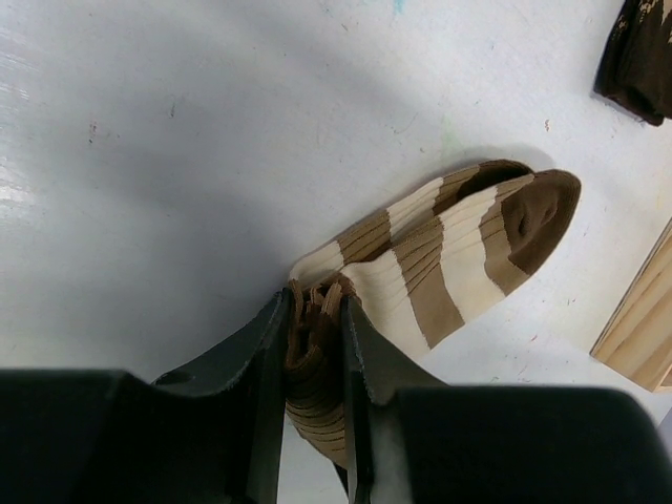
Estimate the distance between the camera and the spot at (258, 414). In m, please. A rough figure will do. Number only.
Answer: 0.08
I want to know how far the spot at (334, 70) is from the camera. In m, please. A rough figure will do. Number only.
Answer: 0.13
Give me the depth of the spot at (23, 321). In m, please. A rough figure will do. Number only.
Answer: 0.11
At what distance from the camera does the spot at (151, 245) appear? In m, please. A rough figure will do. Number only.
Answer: 0.12
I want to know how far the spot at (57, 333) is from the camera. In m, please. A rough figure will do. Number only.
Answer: 0.12
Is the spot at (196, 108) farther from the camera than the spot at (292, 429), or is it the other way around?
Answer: spot at (292, 429)
